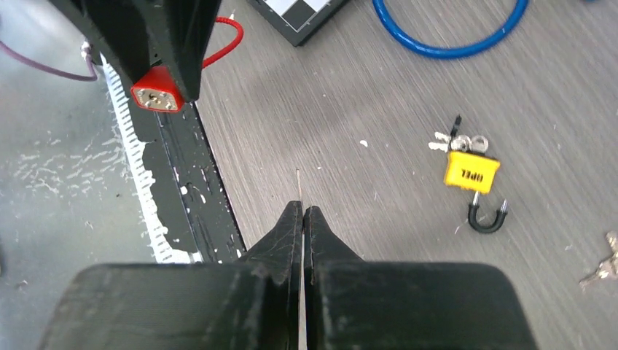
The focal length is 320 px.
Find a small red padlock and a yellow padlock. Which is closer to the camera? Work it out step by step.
Small red padlock: at (155, 92), depth ≈ 21.5 cm
Yellow padlock: at (473, 168), depth ≈ 32.3 cm
Compare the depths: 21.5 < 32.3
Closer: small red padlock
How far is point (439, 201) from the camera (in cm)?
35.4
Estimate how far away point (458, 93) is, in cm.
36.6
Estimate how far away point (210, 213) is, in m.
0.42
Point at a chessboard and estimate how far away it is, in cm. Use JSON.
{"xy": [296, 17], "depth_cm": 41.4}
